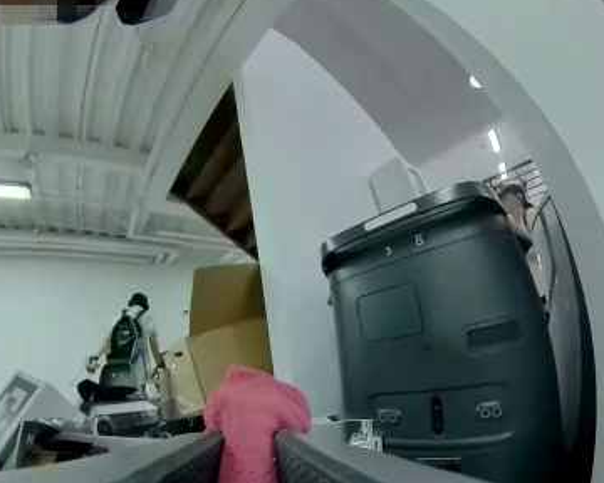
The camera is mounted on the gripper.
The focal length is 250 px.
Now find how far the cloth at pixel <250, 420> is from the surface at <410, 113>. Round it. 4.0 m
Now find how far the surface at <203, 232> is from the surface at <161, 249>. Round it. 0.6 m
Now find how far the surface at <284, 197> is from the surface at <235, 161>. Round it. 1.3 m
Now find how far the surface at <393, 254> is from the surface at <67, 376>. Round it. 3.5 m
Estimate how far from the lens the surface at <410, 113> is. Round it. 3.3 m
